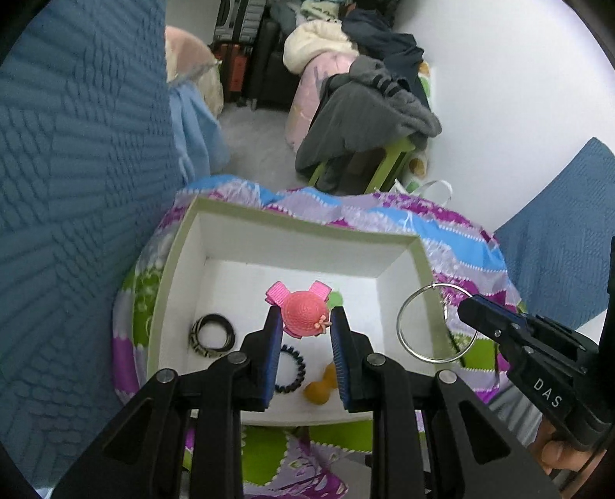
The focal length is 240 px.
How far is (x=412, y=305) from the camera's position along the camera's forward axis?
0.246m

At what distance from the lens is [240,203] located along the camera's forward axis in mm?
290

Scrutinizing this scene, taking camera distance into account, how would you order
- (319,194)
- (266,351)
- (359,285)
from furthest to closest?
(319,194) > (359,285) > (266,351)

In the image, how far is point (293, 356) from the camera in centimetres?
24.8

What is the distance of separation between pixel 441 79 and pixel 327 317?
111.5 cm

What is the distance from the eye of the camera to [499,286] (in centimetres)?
39.7

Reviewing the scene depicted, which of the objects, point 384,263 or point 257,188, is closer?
point 384,263

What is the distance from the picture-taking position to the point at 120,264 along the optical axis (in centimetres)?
16.0

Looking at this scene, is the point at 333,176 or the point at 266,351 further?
the point at 333,176

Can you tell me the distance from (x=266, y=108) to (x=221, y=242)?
4.797 ft

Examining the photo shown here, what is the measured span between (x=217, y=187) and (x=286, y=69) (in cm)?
123.7

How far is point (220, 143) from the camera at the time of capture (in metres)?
0.461

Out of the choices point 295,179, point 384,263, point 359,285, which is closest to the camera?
point 384,263

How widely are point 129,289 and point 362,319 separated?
26.5 cm

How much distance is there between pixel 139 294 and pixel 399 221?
0.409 meters

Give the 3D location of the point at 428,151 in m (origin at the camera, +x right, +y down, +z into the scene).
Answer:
(0.512, -0.416, 0.860)

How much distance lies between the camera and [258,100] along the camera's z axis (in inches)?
50.24

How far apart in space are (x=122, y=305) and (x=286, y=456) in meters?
0.187

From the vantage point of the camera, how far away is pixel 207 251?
27.0 centimetres

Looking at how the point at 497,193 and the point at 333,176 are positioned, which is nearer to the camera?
the point at 497,193

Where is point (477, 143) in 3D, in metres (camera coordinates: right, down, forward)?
(0.583, -0.366, 0.607)

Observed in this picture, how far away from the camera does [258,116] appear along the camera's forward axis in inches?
51.26

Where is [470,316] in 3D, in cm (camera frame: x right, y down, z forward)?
(11.3, 4.6, 13.3)
